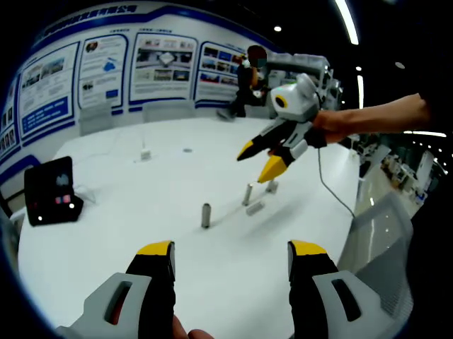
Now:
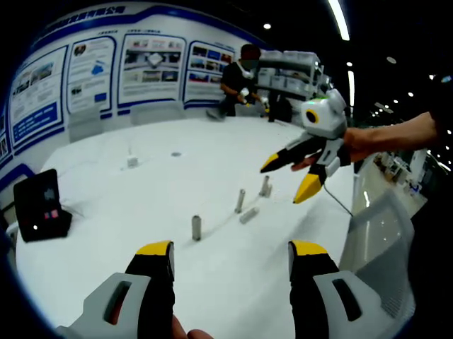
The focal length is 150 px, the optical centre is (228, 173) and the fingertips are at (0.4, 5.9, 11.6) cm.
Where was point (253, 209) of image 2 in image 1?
[259, 203]
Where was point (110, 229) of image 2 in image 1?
[121, 216]
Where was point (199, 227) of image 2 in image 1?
[209, 216]
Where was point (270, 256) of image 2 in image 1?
[274, 247]
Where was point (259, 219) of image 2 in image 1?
[265, 212]
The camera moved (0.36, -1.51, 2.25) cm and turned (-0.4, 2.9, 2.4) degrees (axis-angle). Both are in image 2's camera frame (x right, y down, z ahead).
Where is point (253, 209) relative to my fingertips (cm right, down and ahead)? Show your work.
Same point in image 1: (259, 203)
Lens distortion: small
Without the rotation = (259, 203) rotated by (0.4, -2.9, -2.4) degrees = (252, 200)
Shift in y = 200 − 209 = -9 px, too small to triangulate
Estimated depth ≈ 32.7 cm
Right of the camera ≈ 5.4 cm
Down from the camera ≈ 8.2 cm
From the fingertips = (right, down, depth) − fingertips = (5.4, 8.2, 32.7) − (0.4, 5.9, 11.6) = (5.0, 2.3, 21.1) cm
Is that point where the fingertips would close? no
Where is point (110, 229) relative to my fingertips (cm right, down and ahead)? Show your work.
Same point in image 1: (121, 216)
Lens distortion: too large to triangulate
Estimated depth ≈ 21.5 cm
Right of the camera ≈ -23.6 cm
Down from the camera ≈ 11.4 cm
From the fingertips = (right, down, depth) − fingertips = (-23.6, 11.4, 21.5) − (0.4, 5.9, 11.6) = (-24.0, 5.5, 9.9) cm
Is that point where the fingertips would close? no
